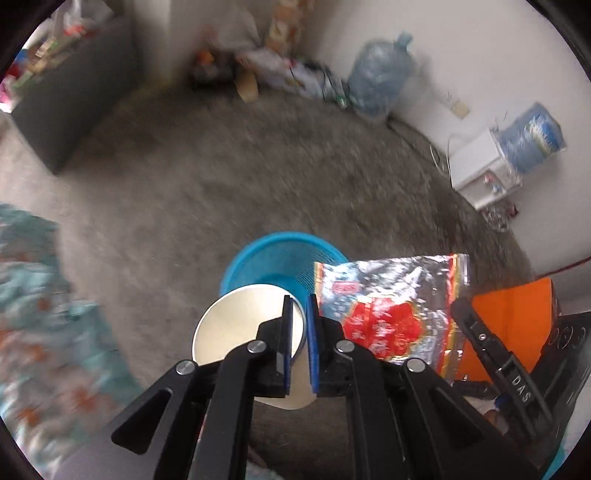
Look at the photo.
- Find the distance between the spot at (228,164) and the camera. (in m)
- around 0.662 metres
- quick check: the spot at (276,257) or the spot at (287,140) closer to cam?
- the spot at (276,257)
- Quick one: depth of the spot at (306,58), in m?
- around 0.832 metres
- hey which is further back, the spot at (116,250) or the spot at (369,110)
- the spot at (369,110)
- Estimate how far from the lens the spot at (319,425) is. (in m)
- around 0.513 metres
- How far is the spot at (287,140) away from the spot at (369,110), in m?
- around 0.474 metres
